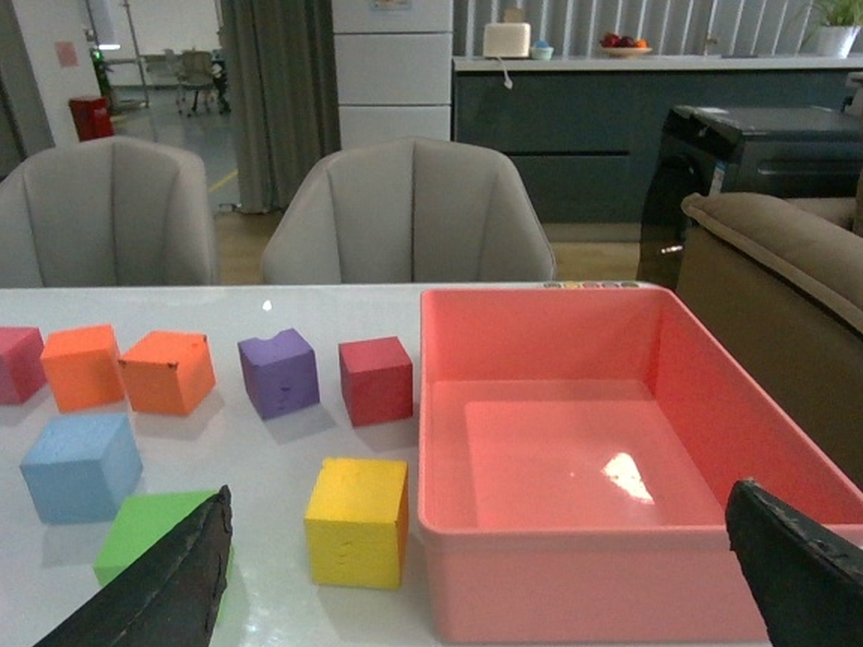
**How far ahead along the tool axis is the blue block at (83, 464) from the TCP, in inches? A rough figure will do. Write numbers in words.**
ten inches

**Side offset from my fingertips to the blue block at (83, 464), in inches? A rough figure will do. Write numbers in words.**
ten inches left

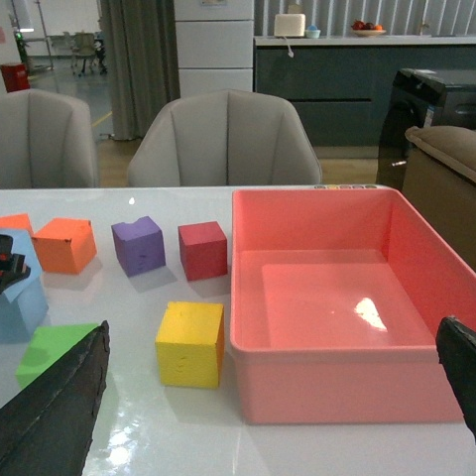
**How far ahead along the tool axis is the blue block at (0, 322) from the TCP, in inches? A rough figure will do. Write numbers in words.**
ten inches

**Side offset from my fingertips to the blue block at (0, 322), in inches? A rough figure will do. Write numbers in words.**
ten inches left

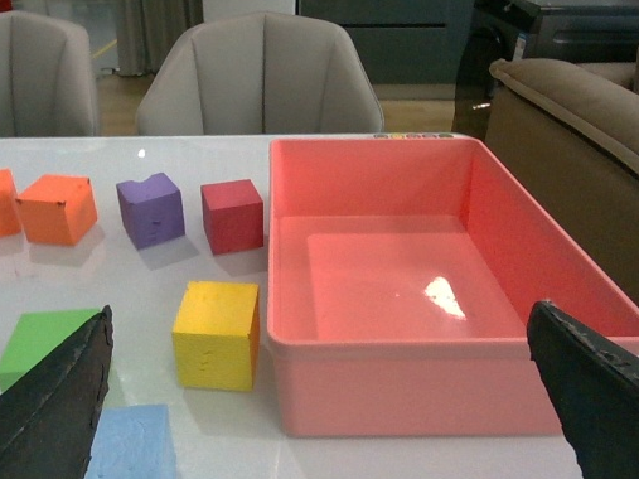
**How far ahead along the tool axis is the blue block at (134, 461) from the TCP, in inches? A rough figure will do. Write numbers in words.**
four inches

**Side offset from my fingertips to the blue block at (134, 461), in inches? A rough figure will do. Write numbers in words.**
three inches left

